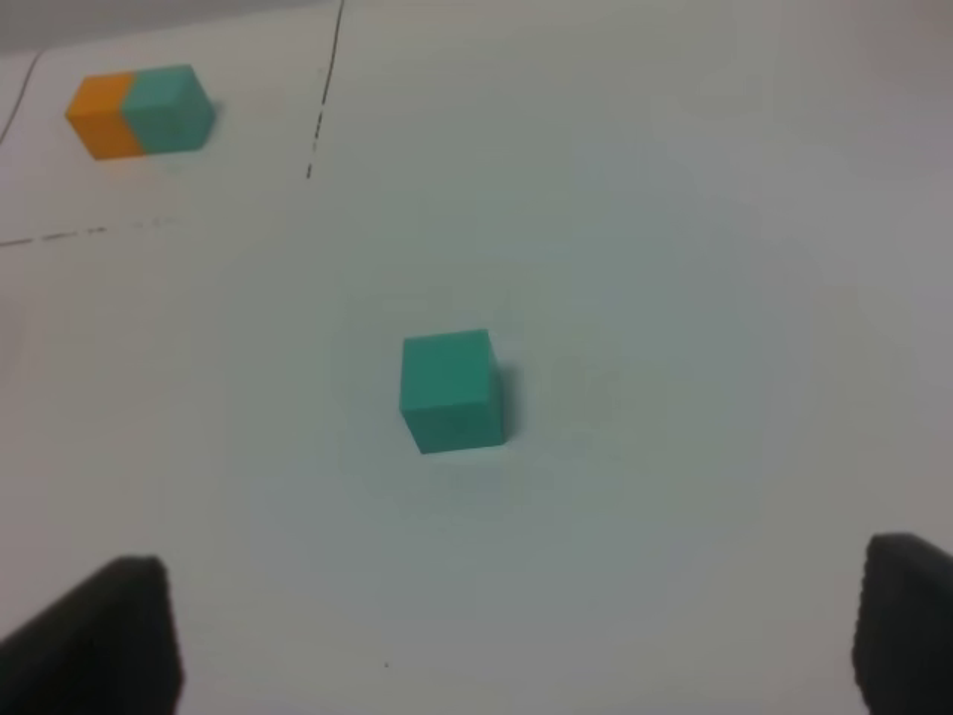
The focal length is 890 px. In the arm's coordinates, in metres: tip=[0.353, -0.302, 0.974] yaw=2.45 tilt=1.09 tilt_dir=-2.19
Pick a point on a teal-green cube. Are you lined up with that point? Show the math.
Teal-green cube: at (451, 391)
Where the gripper would land, going straight down: below the image
Gap right in the image ≈ -0.045 m
Gap up in the image ≈ 0.197 m
Image right, in the arm's axes = (cos(yaw), sin(yaw)) = (cos(2.45), sin(2.45)) = (-0.770, 0.638)
Image up, in the arm's axes = (-sin(yaw), cos(yaw)) = (-0.638, -0.770)
Move = gap right · image right + gap up · image up = -0.045 · (-0.770, 0.638) + 0.197 · (-0.638, -0.770) = (-0.091, -0.180) m
Goal = tip + move = (0.353, -0.302) + (-0.091, -0.180) = (0.262, -0.482) m
Distance to move = √((-0.091)² + (-0.180)²) = 0.202 m
Lined up (within 0.02 m)? 0.202 ≥ 0.02, so no
